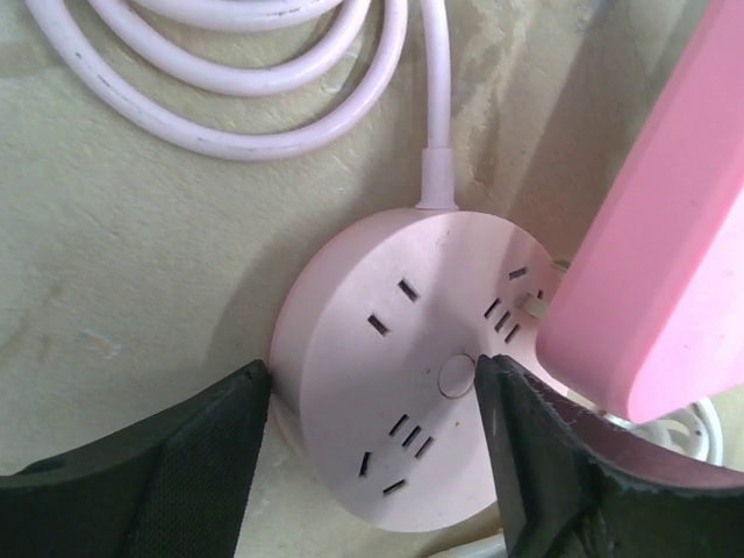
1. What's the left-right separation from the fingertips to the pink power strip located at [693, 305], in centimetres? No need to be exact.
right: 8 centimetres
